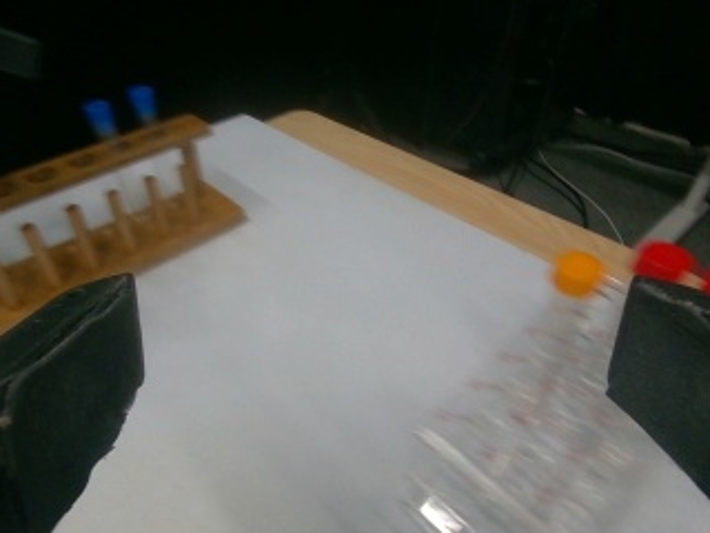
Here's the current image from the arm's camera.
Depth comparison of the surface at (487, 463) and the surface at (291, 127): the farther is the surface at (291, 127).
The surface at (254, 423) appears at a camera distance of 28.6 cm.
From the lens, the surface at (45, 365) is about 5.9 cm away.
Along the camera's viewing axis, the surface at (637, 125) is 199.1 cm out.
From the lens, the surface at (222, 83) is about 116.3 cm away.
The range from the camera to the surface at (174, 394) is 30.0 cm.
